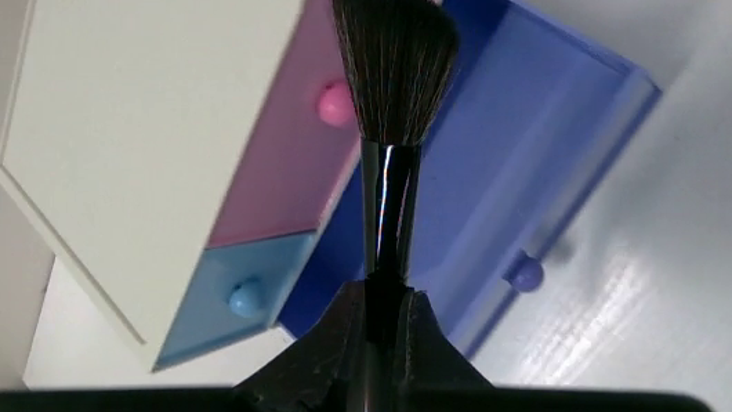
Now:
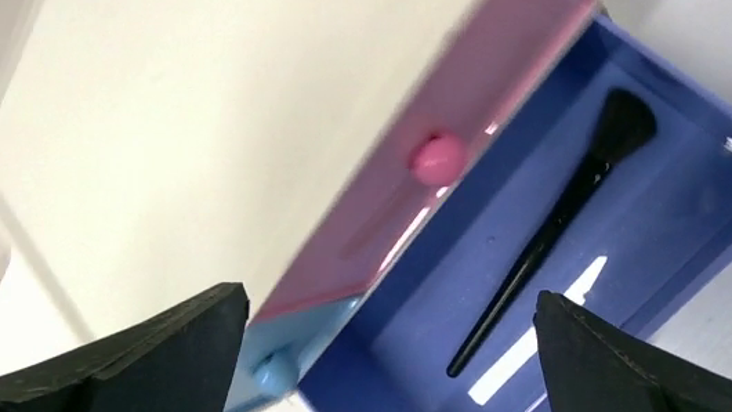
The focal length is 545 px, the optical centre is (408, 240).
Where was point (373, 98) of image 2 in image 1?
[262, 60]
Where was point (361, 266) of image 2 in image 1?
[302, 203]
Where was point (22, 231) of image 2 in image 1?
[43, 211]
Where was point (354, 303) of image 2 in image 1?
[310, 238]
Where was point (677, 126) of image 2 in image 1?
[571, 57]
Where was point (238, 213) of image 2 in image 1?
[187, 165]
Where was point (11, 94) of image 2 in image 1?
[21, 104]
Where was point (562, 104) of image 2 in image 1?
[476, 53]
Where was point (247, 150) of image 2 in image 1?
[187, 115]
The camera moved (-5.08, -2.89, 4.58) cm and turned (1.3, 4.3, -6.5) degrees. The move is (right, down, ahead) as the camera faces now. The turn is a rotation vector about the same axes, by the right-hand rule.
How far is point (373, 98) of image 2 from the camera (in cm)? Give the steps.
Same point in image 1: (262, 60)
Lens distortion: small
Corrected for the turn = (262, 60) rotated by (-1.3, -4.3, 6.5) degrees = (240, 52)
Shift in x = 240 - 373 = -133 px
Pixels from centre = 240 - 408 = -168 px
Depth = (focal length · move right - pixels from centre · move ahead) / shift = (545 · (-5.08) - (-168) · 4.58) / (-133) = (-2768.6 - (-769.44)) / (-133) = -1999.16 / (-133) = 15.0 cm
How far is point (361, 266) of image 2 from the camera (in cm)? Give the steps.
Same point in image 1: (302, 203)
Lens distortion: small
Corrected for the turn = (302, 203) rotated by (-1.3, -4.3, 6.5) degrees = (263, 201)
Shift in x = 263 - 361 = -98 px
Pixels from centre = 263 - 408 = -145 px
Depth = (focal length · move right - pixels from centre · move ahead) / shift = (545 · (-5.08) - (-145) · 4.58) / (-98) = (-2768.6 - (-664.1)) / (-98) = -2104.5 / (-98) = 21.5 cm
